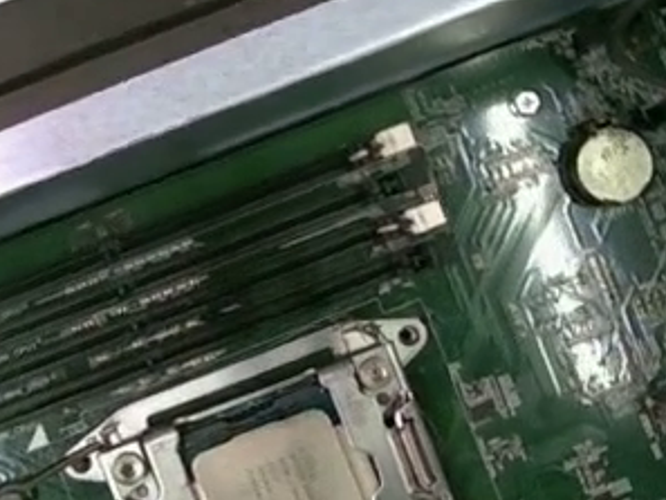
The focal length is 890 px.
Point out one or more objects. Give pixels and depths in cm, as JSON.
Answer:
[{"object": "cpu", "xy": [279, 478], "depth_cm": 23.2}]

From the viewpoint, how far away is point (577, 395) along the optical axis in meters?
0.25

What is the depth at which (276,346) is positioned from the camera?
0.24 m

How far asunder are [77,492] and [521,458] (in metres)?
0.12

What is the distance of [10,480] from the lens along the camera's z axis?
0.23 m

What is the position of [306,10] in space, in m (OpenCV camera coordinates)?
(-0.003, -0.024, 0.090)

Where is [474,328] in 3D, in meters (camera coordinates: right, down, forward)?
(0.037, 0.021, 0.247)

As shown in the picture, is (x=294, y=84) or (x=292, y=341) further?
(x=292, y=341)

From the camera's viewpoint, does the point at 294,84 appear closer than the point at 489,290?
Yes

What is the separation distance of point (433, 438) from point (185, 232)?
3.39 inches

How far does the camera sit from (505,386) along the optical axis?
24.8cm

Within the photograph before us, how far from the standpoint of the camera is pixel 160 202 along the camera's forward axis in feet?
0.77

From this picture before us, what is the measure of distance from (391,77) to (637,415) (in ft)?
0.37

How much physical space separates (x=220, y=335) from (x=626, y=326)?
0.357 feet

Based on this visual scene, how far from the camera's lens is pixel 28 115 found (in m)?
0.09

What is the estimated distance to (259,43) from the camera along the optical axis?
8.9 centimetres

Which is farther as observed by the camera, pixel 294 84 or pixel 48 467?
pixel 48 467

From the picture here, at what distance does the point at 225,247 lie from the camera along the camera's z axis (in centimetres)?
23.5
